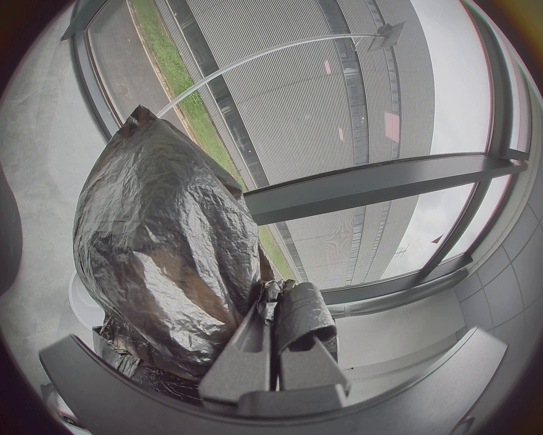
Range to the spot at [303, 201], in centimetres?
~52.8 cm
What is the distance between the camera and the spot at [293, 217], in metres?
~0.551 m
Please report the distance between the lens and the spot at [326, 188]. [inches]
~21.2 in
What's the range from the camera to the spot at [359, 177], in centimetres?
~52.7 cm
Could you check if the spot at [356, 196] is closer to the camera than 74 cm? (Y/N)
Y
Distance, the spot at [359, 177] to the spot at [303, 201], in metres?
~0.260 m
